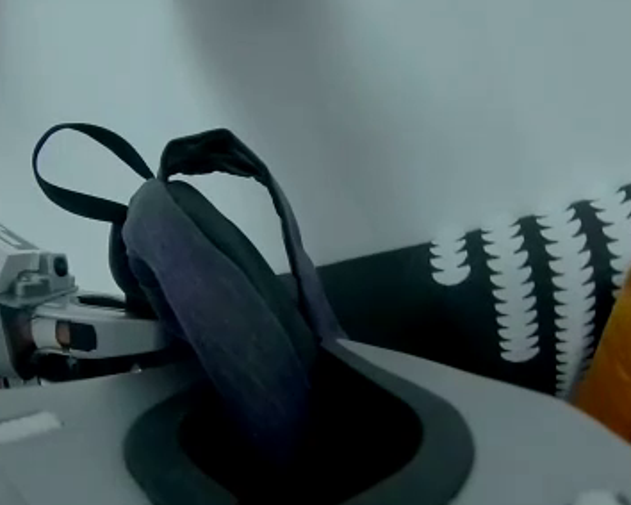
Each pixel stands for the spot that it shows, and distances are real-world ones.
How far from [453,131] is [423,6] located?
0.143 metres

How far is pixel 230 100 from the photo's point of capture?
0.363 metres

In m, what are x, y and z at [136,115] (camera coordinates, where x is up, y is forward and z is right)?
(0.276, 0.454, -0.377)

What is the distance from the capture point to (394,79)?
0.859ft

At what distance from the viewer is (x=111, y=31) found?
0.361 metres

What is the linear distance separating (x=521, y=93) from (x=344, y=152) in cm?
22.5

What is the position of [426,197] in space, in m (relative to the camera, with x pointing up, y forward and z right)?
(0.070, 0.331, 0.146)

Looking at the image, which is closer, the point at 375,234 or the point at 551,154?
the point at 551,154

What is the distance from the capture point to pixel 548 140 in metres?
0.234

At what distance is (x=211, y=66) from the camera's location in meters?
0.342

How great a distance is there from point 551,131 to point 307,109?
0.996ft

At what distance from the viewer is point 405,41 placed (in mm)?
232

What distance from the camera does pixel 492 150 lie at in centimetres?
26.5

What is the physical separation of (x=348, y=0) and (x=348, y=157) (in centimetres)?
19.6

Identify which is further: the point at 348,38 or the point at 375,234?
the point at 375,234

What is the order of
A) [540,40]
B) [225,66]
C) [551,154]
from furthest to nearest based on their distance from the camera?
[225,66] > [551,154] > [540,40]

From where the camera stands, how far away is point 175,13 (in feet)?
1.004

